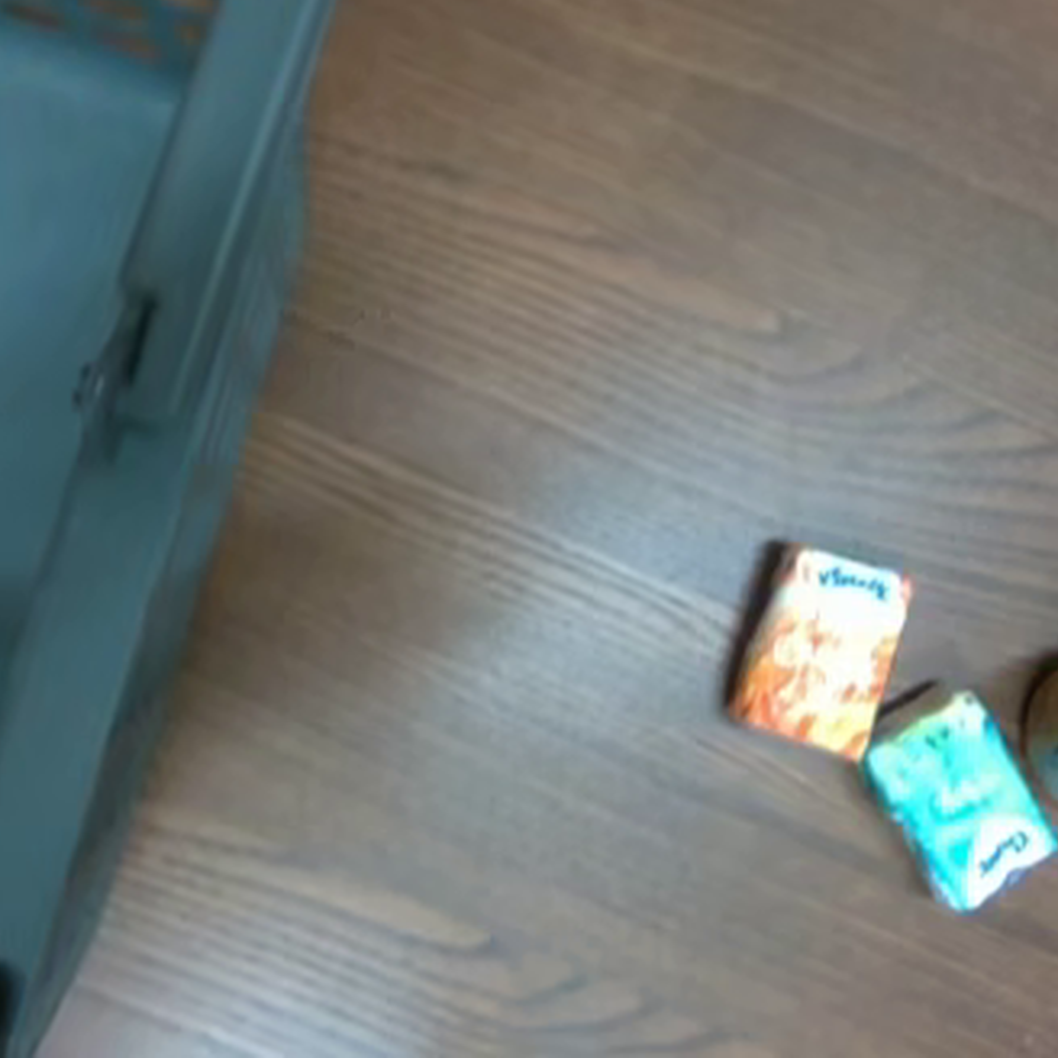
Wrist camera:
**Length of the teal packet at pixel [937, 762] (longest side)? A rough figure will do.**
The longest side of the teal packet at pixel [937, 762] is approximately 3 in.

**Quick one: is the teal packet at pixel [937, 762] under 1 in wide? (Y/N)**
N

